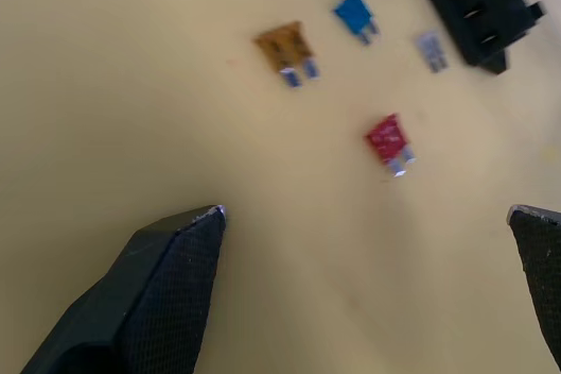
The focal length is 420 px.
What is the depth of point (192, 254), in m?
0.078
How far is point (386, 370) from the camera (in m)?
0.115
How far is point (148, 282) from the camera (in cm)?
6.3
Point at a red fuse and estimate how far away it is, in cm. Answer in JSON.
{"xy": [390, 140], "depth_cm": 15.1}
